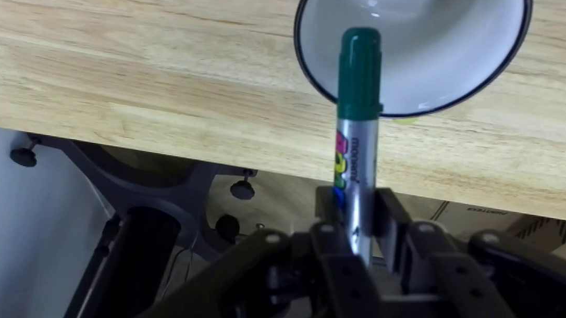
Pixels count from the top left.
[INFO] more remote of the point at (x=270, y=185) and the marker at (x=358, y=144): the point at (x=270, y=185)
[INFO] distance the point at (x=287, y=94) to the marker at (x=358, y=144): 17 cm
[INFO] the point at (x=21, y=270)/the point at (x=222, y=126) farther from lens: the point at (x=21, y=270)
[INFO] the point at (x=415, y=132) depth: 33 cm
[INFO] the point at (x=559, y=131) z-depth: 31 cm
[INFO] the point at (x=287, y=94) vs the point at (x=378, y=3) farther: the point at (x=287, y=94)
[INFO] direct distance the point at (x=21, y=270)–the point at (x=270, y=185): 103 cm
